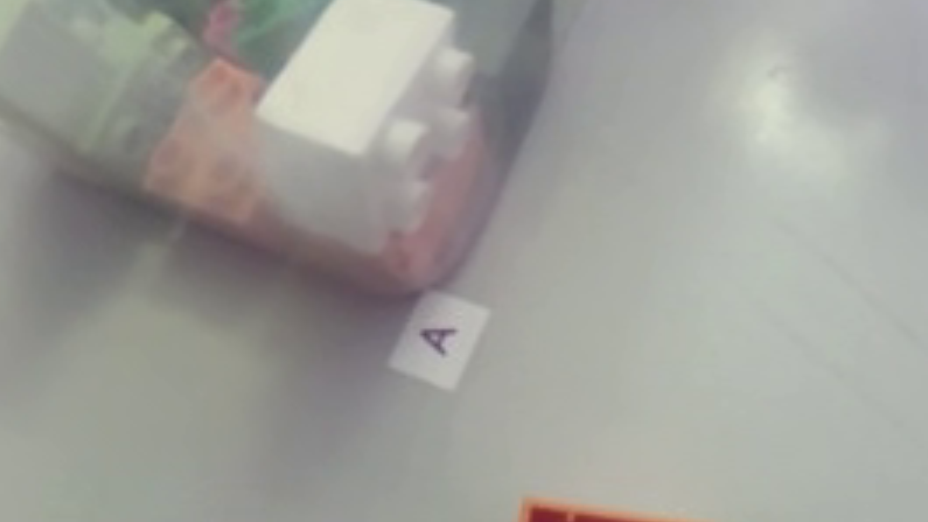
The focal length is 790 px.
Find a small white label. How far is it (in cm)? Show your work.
Pixel: (442, 334)
Edge pixels: (422, 380), (454, 299)
Size in pixels = √((454 − 422)² + (380 − 299)²) = 87 px
True size ≈ 1.8 cm
Depth = focal length × true size / size in pixels = 790 × 1.8 / 87 = 16.3 cm
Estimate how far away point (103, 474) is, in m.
0.162
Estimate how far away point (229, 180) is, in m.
0.145
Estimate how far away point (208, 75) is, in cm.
14.8
